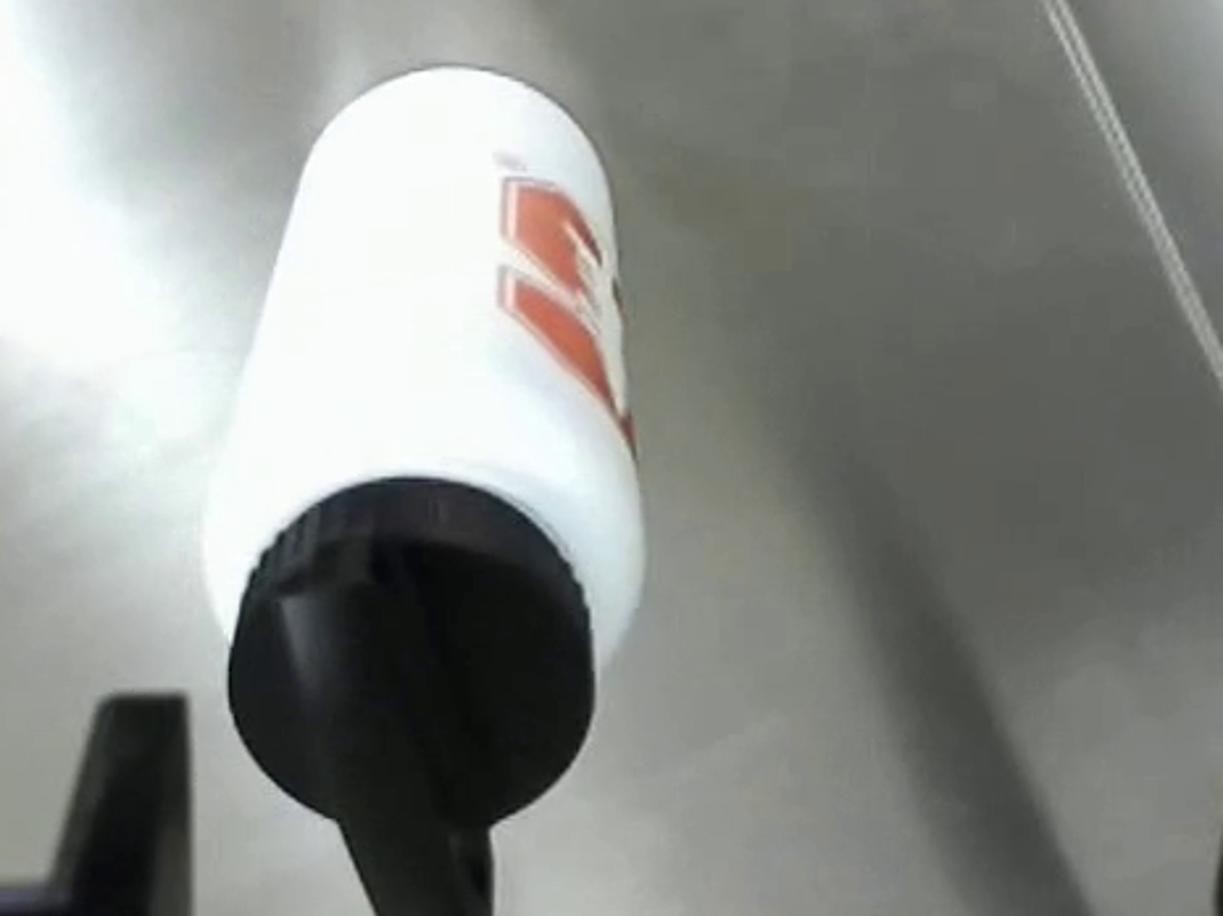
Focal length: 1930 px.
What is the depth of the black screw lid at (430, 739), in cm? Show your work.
Actual size ≈ 6.2 cm
Endpoints: (226, 679), (557, 777)
Size in the image = √((557 − 226)² + (777 − 679)²) = 345 px
Depth = focal length × actual size / size in the image = 1930 × 6.2 / 345 = 34.7 cm
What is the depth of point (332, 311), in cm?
40.7
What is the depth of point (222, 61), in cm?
53.9
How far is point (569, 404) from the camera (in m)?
0.38
